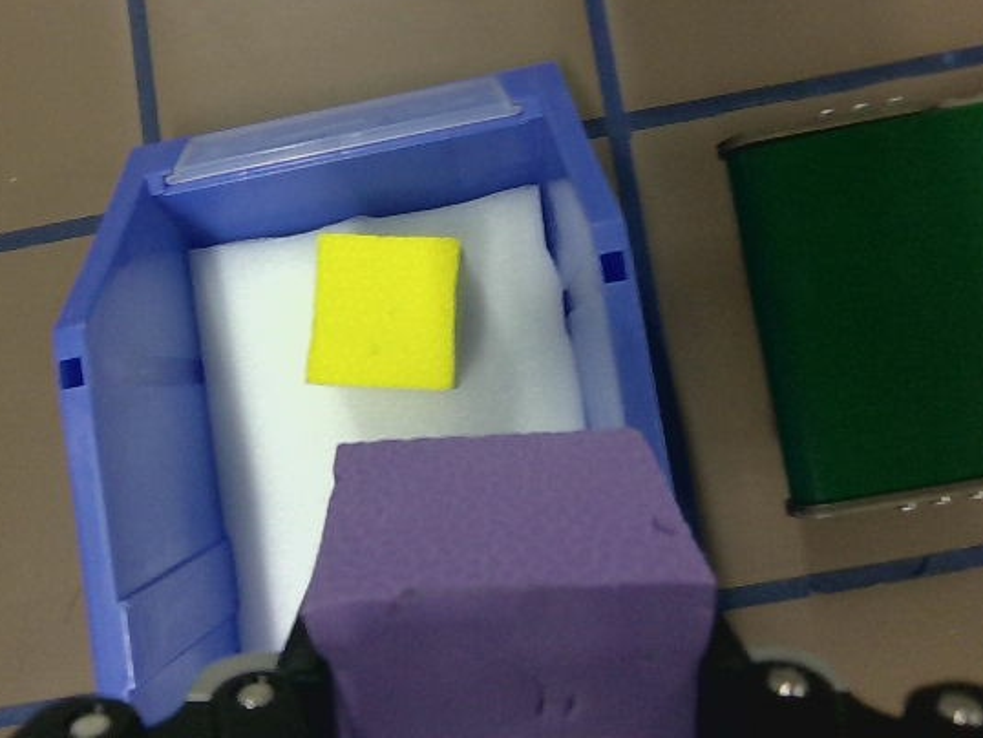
<question>With two side-by-side cameras at this spot, which would have the bigger pixel offset between views: the purple block at pixel (512,587) or the yellow foam block at pixel (386,289)?
a. the purple block
b. the yellow foam block</question>
<answer>a</answer>
<question>In 'the yellow foam block at pixel (386,289) is ___ the camera than the purple block at pixel (512,587)', which phrase, farther from or closer to, would make the sentence wrong?
a. closer to
b. farther from</question>
<answer>a</answer>
